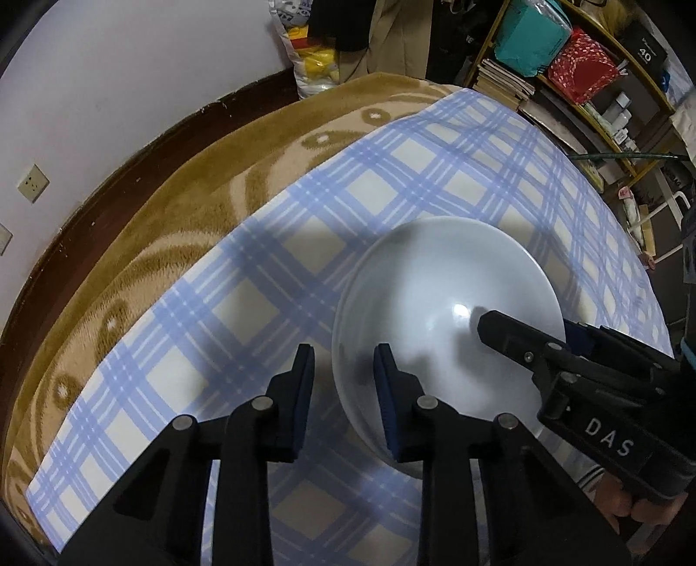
* **the surface at (266, 89) depth (from camera):** 0.78 metres
* **true distance the surface at (266, 89) to the surface at (357, 101):** 0.78 metres
* **farther from lens, the surface at (547, 220) or the surface at (498, 92):** the surface at (498, 92)
* **the surface at (357, 101) z distance from camera:** 0.27 metres
* **estimated depth of the surface at (490, 108):** 0.27 metres
* **depth of the surface at (386, 91):** 0.27 metres
